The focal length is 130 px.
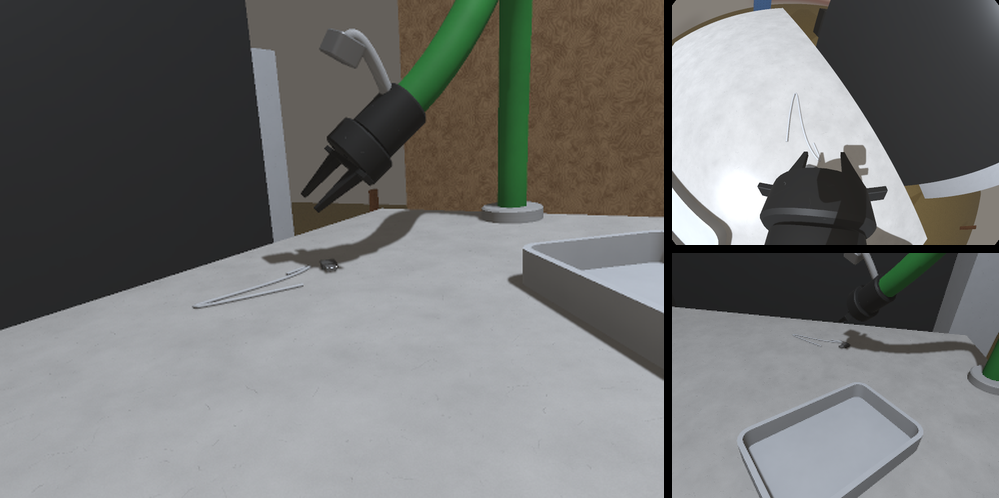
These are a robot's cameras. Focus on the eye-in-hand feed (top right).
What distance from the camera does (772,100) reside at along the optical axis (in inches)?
9.20

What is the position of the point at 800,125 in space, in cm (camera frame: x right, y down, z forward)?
(-6.6, 0.4, 23.3)

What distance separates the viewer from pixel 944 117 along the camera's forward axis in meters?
0.367

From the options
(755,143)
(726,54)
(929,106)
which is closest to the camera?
(755,143)

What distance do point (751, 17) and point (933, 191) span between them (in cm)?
208.0

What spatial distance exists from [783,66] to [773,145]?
205 millimetres

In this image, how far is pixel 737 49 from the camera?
0.263m

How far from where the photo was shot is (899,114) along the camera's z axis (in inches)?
22.27

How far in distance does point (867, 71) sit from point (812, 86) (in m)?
0.470

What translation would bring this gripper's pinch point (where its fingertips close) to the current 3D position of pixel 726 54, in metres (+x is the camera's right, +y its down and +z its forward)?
(-0.327, -0.250, 0.099)

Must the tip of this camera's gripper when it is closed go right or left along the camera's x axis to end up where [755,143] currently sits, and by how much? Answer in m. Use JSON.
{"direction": "left", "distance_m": 0.128}

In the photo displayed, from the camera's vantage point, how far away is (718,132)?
166 millimetres

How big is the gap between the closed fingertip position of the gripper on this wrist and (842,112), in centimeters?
14.8

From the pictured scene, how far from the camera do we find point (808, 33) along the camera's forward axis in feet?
5.626

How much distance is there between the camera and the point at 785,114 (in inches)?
9.08

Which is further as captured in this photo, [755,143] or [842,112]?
[842,112]

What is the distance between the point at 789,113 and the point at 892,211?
11.95 inches

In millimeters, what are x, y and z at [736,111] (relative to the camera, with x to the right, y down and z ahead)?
(-201, -22, 197)

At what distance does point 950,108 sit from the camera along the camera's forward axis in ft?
1.103

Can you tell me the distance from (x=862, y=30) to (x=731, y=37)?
62.8cm

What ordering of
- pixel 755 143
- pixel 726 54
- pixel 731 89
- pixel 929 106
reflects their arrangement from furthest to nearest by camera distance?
pixel 929 106
pixel 726 54
pixel 731 89
pixel 755 143

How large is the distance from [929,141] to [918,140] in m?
0.056

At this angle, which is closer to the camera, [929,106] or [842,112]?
[842,112]

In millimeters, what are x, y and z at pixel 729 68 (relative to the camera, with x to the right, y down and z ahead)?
(-284, -145, 228)

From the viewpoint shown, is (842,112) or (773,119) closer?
(773,119)

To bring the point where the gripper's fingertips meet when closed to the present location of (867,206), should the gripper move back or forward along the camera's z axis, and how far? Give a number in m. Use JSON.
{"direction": "back", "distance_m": 0.087}

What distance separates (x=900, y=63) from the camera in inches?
18.14
